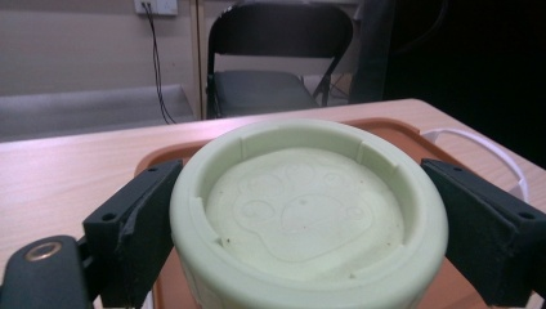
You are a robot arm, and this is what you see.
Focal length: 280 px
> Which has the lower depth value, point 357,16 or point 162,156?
point 162,156
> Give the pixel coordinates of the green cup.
309,213
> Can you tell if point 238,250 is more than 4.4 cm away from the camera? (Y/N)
Y
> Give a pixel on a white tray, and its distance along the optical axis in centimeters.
not found
